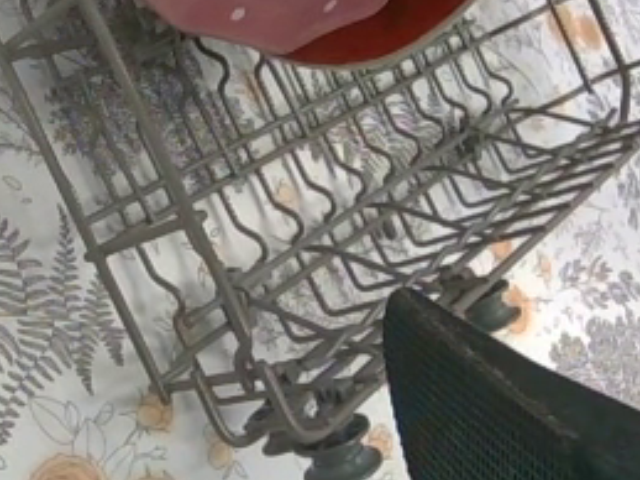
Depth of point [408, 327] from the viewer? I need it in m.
0.139 metres

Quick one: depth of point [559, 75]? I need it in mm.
715 millimetres

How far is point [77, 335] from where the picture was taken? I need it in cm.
38.7 centimetres

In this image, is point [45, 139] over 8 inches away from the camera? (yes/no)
yes

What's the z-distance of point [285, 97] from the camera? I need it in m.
0.491 metres

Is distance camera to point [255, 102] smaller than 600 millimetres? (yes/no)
yes

